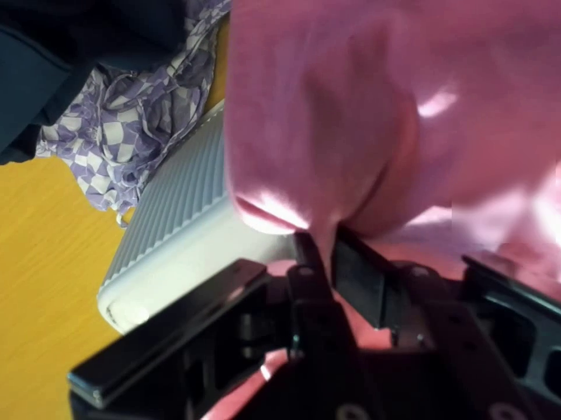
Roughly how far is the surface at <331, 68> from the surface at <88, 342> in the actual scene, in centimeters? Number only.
41.8
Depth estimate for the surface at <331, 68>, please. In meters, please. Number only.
0.151
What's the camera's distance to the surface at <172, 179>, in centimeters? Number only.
26.2
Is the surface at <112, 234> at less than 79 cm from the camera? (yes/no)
yes
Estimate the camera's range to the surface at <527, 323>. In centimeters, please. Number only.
11.1
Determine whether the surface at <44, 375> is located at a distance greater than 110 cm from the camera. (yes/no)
no
